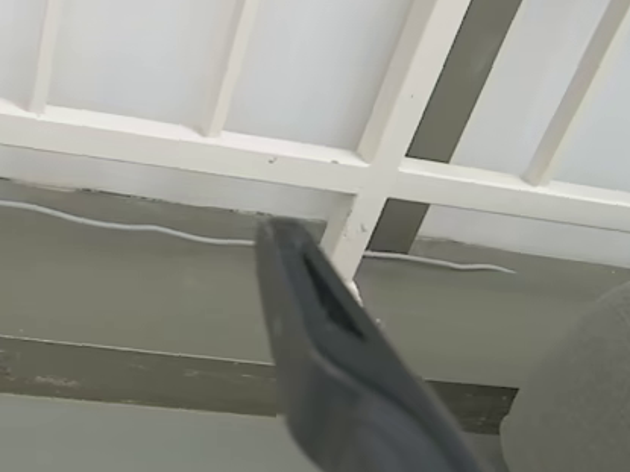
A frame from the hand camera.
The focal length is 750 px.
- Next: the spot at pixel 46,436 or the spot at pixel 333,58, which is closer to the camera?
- The spot at pixel 46,436
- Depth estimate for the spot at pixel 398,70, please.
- About 84.0 centimetres
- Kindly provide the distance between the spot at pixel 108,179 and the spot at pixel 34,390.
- About 37.3 centimetres
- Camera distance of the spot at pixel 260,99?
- About 105.5 centimetres
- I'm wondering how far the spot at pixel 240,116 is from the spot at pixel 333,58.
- About 14.6 centimetres
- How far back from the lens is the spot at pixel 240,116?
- About 105.2 centimetres
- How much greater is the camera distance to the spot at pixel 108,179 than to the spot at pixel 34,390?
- About 28.9 centimetres
